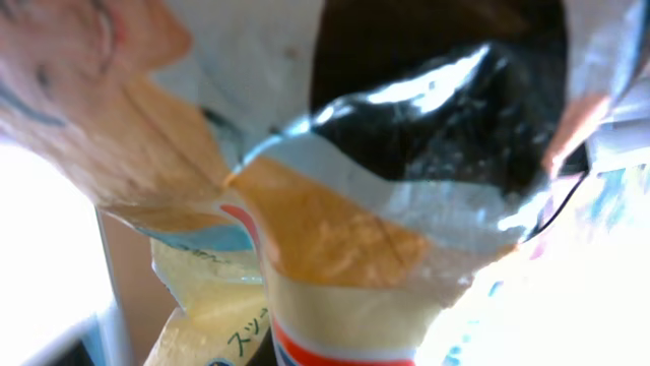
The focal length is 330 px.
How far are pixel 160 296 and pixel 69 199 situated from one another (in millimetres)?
327

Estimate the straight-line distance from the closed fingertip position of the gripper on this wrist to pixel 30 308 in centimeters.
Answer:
64.6

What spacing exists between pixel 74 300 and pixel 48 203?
7.70 inches

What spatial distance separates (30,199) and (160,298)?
40.1 cm

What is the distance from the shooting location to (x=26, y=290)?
513 millimetres

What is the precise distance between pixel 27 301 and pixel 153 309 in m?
0.353

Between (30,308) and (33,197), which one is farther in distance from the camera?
(33,197)

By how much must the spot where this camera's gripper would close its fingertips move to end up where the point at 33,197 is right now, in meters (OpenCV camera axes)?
(-0.495, -0.007, 0.464)

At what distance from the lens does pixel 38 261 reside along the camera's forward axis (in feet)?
1.793

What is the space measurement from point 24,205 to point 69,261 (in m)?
0.152

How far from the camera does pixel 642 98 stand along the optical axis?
43.8cm

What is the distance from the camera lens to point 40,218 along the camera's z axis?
1.864ft

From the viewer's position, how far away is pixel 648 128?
1.447 ft

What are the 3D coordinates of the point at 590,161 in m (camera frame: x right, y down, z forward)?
(0.337, -0.025, 0.409)

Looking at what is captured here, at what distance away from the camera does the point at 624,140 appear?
1.402 feet

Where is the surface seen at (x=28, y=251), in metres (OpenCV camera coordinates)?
(-0.476, 0.114, 0.530)

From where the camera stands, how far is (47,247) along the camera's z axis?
0.575 m

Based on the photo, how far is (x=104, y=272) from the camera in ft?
2.522

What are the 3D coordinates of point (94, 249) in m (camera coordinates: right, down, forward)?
(-0.514, 0.155, 0.739)

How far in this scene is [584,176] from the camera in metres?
0.417

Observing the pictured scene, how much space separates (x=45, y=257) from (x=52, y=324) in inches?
4.54
